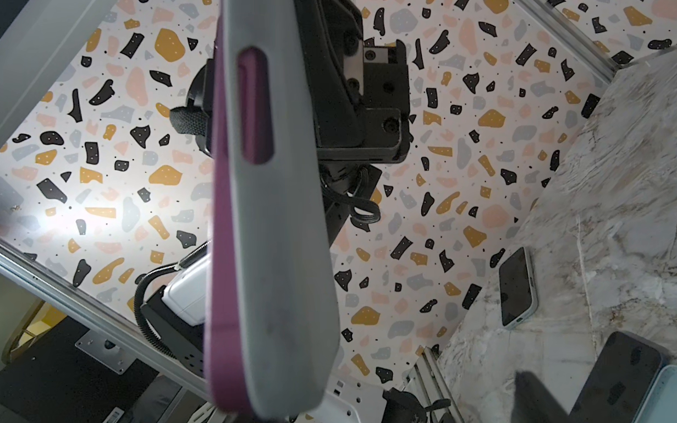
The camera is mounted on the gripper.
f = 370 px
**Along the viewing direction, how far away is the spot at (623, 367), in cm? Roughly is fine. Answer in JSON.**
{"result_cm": 36}

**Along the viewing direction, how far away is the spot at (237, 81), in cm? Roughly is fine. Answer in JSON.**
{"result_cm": 7}

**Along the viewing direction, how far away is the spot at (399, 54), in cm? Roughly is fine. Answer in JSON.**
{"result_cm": 19}

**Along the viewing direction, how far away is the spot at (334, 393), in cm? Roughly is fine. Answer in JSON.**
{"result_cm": 49}

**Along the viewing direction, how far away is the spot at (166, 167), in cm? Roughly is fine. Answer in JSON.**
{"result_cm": 83}

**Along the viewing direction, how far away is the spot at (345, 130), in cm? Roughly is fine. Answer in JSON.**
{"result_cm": 16}

